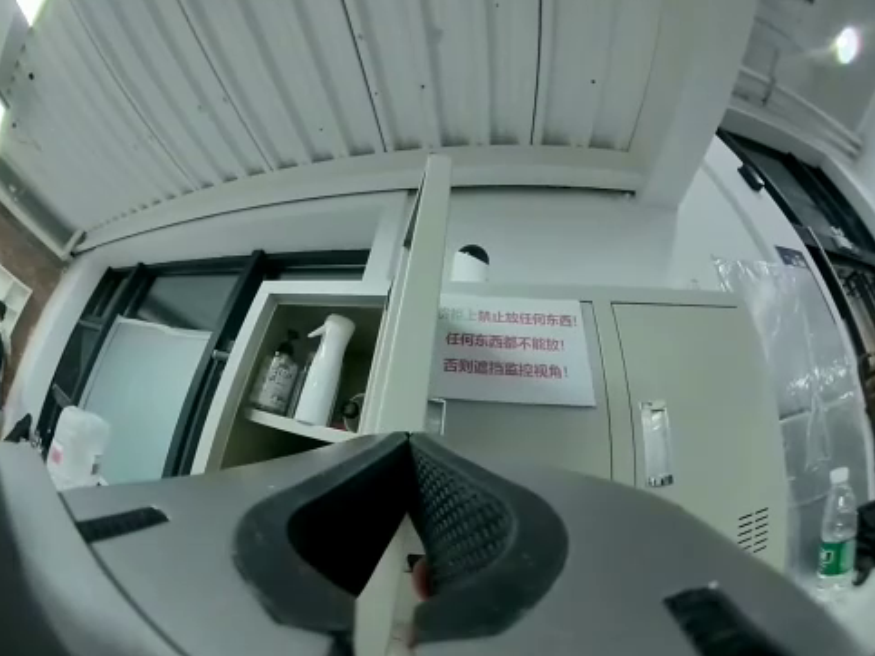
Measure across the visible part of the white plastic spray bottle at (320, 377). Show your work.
Actual size ~ 19.4 cm
Opposite edges: (309, 422), (337, 313)
Apparent size = sqrt((337 - 309)**2 + (422 - 313)**2) = 113 px
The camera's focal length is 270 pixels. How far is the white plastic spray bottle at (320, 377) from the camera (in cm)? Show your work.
Depth = focal length * actual size / apparent size = 270 * 19.4 / 113 = 46.4 cm
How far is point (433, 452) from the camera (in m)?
0.095
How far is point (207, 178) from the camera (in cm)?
152.2
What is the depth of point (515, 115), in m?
1.040
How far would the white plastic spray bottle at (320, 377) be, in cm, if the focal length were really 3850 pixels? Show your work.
Depth = focal length * actual size / apparent size = 3850 * 19.4 / 113 = 661.0 cm
